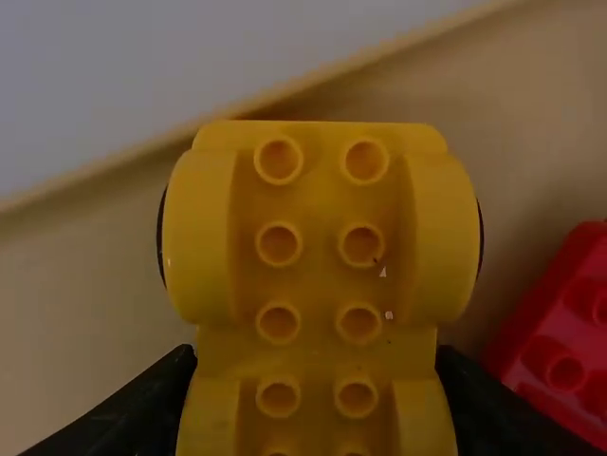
What depth does the camera see the yellow wheeled block at x=318, y=247 at? Report lengths in cm. Answer in a sentence. -> It's 7.4cm away.
How should the TCP move vertically in its camera image, up or down, to point straight at the yellow wheeled block at x=318, y=247? Tell me briefly. -> Direction: up.
